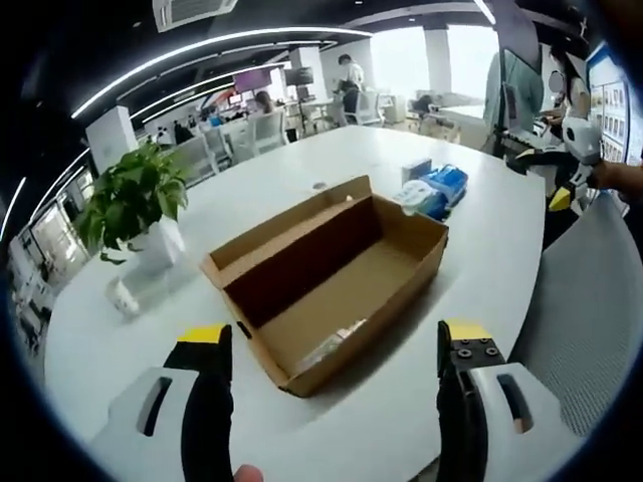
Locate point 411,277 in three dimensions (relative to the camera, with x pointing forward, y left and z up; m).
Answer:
(0.225, -0.092, -0.052)

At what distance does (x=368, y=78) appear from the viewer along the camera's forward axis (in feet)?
15.258

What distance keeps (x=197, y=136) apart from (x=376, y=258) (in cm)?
240.7

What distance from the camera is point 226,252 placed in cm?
38.1

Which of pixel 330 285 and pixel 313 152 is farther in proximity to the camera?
pixel 313 152

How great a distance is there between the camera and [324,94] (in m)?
5.194

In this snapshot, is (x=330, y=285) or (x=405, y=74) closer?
(x=330, y=285)

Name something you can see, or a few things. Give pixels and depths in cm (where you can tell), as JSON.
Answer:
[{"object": "thin clear wrapper", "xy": [332, 345]}, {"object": "open cardboard shoe box", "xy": [332, 276], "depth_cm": 35.1}]

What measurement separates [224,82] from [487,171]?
22.945 feet

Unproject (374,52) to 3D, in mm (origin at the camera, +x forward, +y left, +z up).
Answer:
(4135, -1183, 4831)

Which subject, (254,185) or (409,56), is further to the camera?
(409,56)

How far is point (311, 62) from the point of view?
4.709 meters

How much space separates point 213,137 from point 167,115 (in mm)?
4071

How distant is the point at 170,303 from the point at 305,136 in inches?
164.14

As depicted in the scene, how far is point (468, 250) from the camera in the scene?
34.3 cm

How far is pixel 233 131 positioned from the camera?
2610 millimetres

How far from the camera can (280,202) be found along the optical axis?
0.579 meters

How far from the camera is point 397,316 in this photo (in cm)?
26.7
